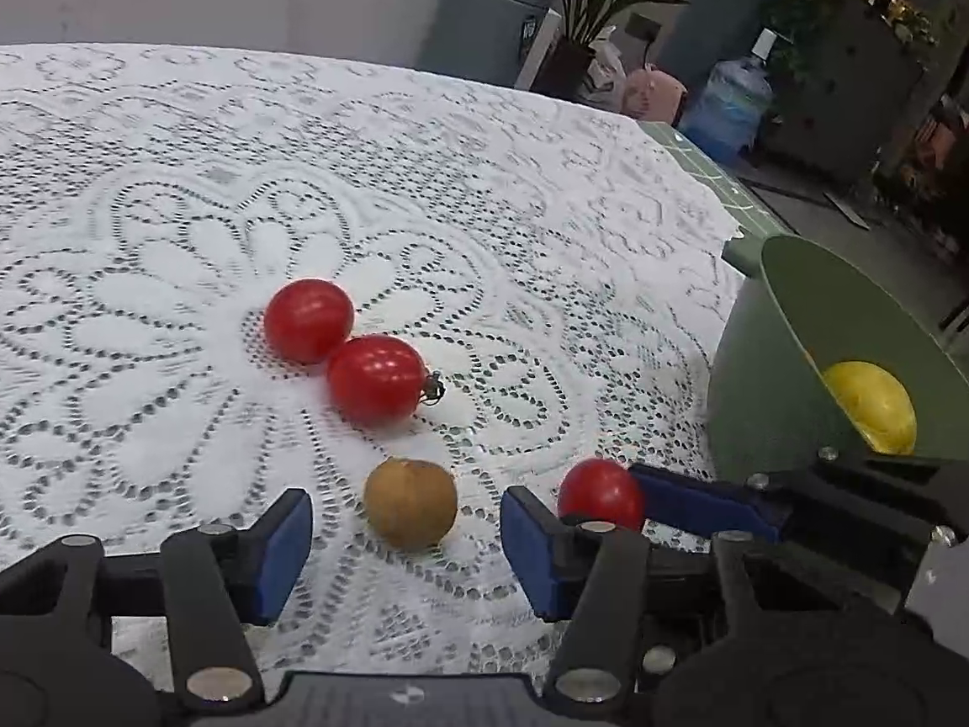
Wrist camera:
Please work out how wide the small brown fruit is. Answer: Best guess: 2.6 cm.
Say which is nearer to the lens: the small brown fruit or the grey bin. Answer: The small brown fruit, by the look of it.
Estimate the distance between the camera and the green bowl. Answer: 29.1 cm from the camera.
